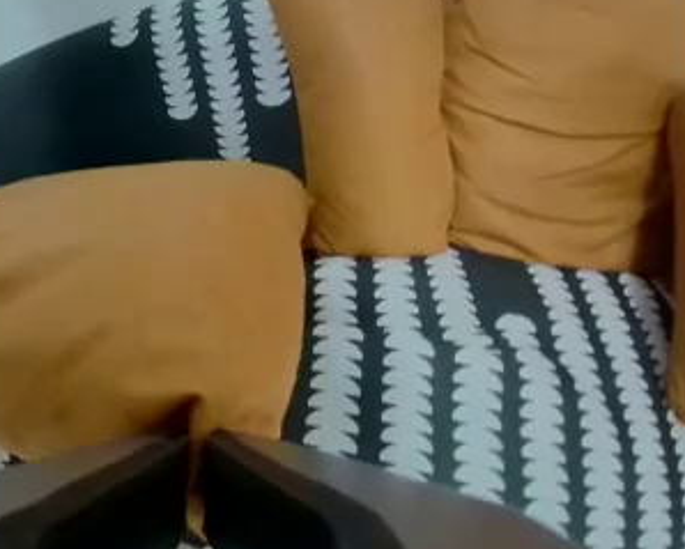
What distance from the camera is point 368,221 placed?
0.403 meters

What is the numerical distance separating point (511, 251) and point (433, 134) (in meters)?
0.171

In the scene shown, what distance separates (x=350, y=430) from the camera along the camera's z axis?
0.301 meters

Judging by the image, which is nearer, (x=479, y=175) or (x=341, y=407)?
(x=341, y=407)

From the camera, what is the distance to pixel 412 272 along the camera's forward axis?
41.8 centimetres

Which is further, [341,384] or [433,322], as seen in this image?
[433,322]

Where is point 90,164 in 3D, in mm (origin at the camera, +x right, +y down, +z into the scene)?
(-396, -188, 446)

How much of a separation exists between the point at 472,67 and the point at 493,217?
0.545ft

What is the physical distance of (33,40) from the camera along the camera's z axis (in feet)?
1.132

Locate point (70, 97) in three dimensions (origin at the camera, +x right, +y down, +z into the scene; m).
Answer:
(-0.393, -0.285, 0.381)

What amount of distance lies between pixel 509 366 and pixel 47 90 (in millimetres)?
708

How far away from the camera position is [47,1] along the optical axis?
0.313 m

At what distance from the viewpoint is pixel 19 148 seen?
1.322ft

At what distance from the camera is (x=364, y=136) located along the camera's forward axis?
36.8 centimetres

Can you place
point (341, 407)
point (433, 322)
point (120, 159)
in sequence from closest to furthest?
1. point (341, 407)
2. point (433, 322)
3. point (120, 159)

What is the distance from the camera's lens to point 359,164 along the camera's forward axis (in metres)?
0.380

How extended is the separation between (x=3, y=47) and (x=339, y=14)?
1.888ft
